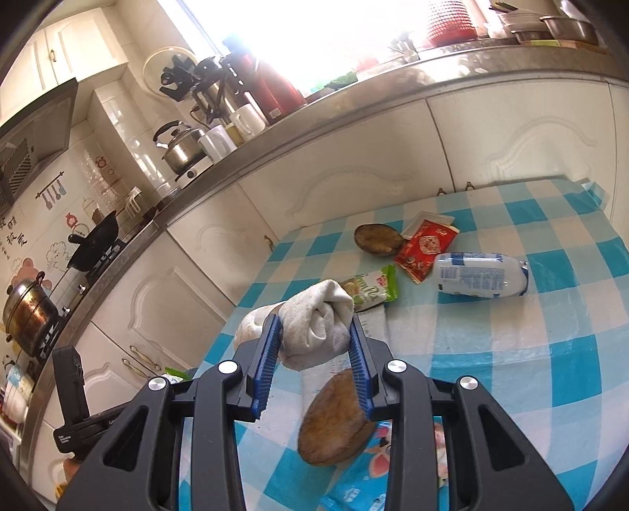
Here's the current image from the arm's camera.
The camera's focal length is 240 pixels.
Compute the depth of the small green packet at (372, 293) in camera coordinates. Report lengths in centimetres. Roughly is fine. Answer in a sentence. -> From the lens, the small green packet at (372, 293) is about 25 centimetres away.
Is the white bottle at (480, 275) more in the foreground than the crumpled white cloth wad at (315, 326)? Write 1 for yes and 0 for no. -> 0
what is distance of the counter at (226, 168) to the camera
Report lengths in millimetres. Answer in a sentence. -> The counter at (226, 168) lies at roughly 443 millimetres from the camera.
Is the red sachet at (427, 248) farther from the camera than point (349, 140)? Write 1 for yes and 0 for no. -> 0
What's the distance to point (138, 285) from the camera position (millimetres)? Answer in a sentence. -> The z-distance from the camera to point (138, 285) is 613 millimetres.
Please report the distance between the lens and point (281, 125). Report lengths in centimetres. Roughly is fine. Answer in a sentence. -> The range from the camera to point (281, 125) is 35 centimetres.
